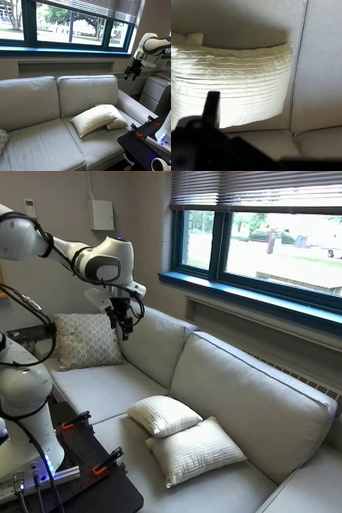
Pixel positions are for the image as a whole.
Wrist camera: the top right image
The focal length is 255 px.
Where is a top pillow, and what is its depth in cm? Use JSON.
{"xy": [234, 83], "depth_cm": 68.7}
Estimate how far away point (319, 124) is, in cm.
105.5
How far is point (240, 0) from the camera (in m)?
0.781
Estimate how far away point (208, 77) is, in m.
0.647
